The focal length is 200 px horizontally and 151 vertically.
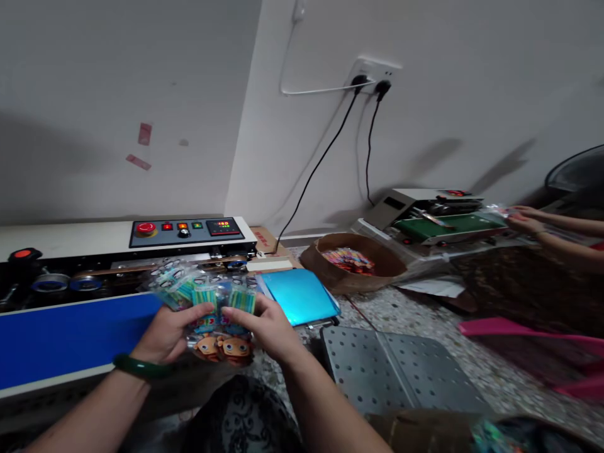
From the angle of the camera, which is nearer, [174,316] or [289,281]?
[174,316]

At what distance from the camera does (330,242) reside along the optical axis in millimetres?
1254

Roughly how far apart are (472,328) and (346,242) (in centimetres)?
66.5

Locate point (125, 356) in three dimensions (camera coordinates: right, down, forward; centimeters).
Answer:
(-19.9, 20.5, 18.0)

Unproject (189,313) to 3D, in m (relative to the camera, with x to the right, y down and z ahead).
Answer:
(-0.139, 0.149, 0.222)

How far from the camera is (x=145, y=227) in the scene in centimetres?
34.5

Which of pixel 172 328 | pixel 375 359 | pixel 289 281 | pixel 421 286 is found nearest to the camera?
pixel 172 328

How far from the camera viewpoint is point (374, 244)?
4.113 feet

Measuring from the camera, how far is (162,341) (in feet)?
0.647

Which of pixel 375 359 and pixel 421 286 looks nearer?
pixel 375 359

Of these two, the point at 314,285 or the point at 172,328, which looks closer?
the point at 172,328

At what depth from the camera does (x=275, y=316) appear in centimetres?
26.5

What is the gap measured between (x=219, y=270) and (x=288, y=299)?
0.567 ft

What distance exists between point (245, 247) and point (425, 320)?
1.104 m

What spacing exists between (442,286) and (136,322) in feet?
4.640

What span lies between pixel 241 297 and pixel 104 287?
0.308m

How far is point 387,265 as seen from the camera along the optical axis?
1175mm

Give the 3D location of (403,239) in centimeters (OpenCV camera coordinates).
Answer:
(47.3, 8.5, 122.7)

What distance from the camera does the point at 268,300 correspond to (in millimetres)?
282

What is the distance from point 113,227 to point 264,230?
0.662 metres

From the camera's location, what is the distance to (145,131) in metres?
0.299

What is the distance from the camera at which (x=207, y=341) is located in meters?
0.243

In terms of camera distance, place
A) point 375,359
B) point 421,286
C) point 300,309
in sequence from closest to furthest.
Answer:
1. point 300,309
2. point 375,359
3. point 421,286
